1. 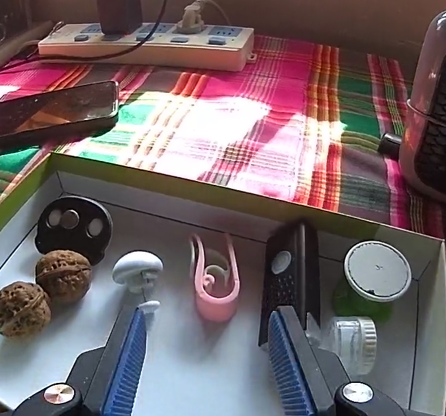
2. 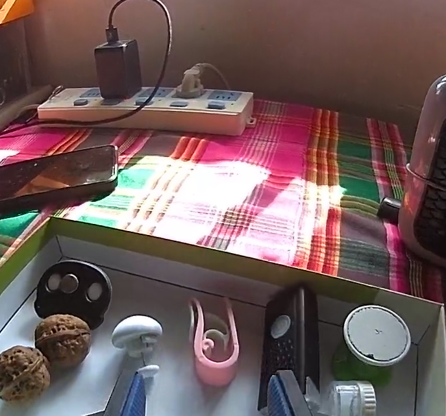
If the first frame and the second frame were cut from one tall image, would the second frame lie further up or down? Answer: up
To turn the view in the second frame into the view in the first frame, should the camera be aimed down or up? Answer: down
